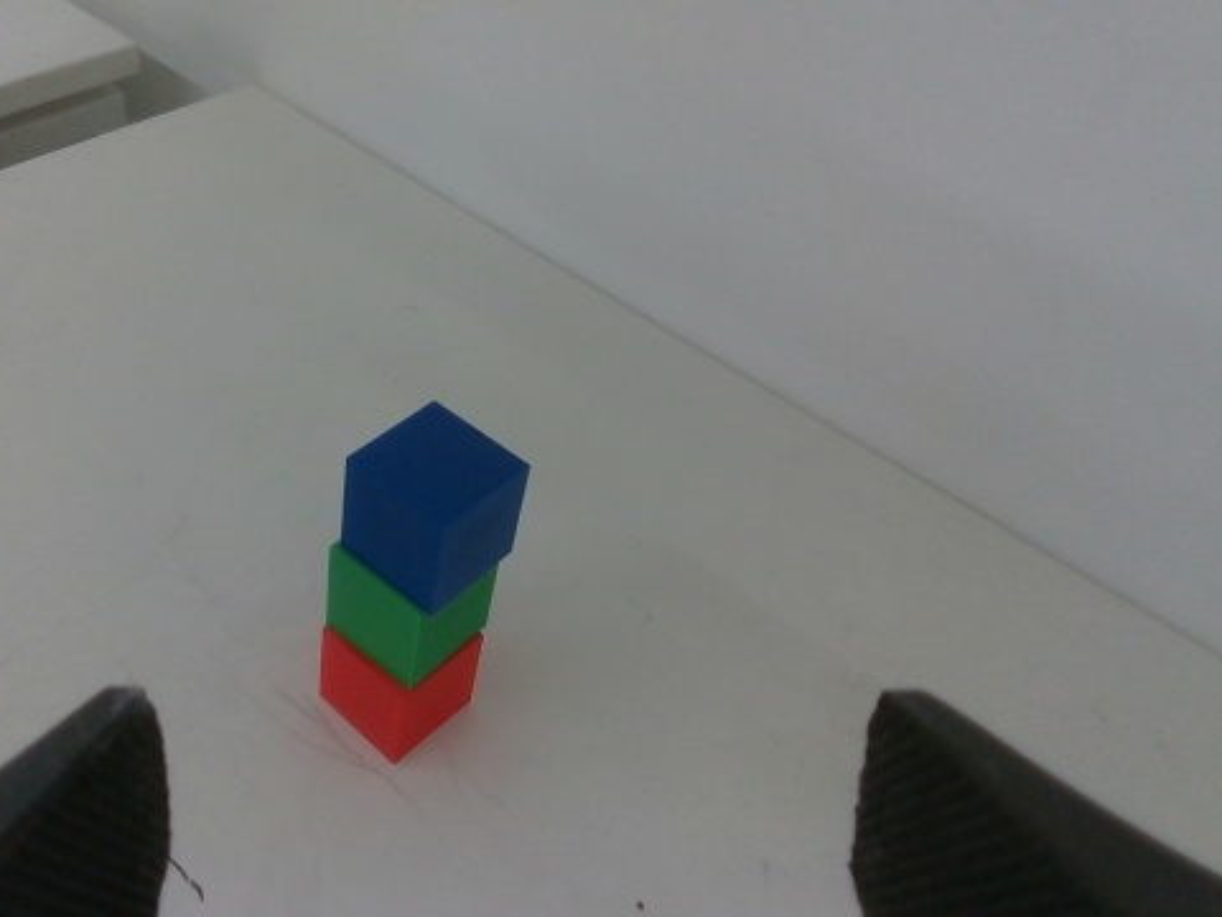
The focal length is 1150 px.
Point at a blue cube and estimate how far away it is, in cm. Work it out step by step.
Location: (434, 480)
Opposite edges: (361, 449), (500, 557)
Apparent span = sqrt((500 - 361)**2 + (557 - 449)**2) = 176 px
Physical span ~ 7.1 cm
Depth = focal length * physical span / apparent span = 1150 * 7.1 / 176 = 46.4 cm
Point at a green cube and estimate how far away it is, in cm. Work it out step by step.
Location: (403, 638)
Opposite edges: (329, 608), (480, 631)
Apparent span = sqrt((480 - 329)**2 + (631 - 608)**2) = 153 px
Physical span ~ 6.5 cm
Depth = focal length * physical span / apparent span = 1150 * 6.5 / 153 = 48.9 cm
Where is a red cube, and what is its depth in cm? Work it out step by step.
Location: (393, 711)
Opposite edges: (322, 692), (470, 699)
Apparent span = sqrt((470 - 322)**2 + (699 - 692)**2) = 148 px
Physical span ~ 6.8 cm
Depth = focal length * physical span / apparent span = 1150 * 6.8 / 148 = 52.8 cm
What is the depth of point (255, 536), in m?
0.599
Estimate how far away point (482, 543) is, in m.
0.445
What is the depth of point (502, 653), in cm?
56.8
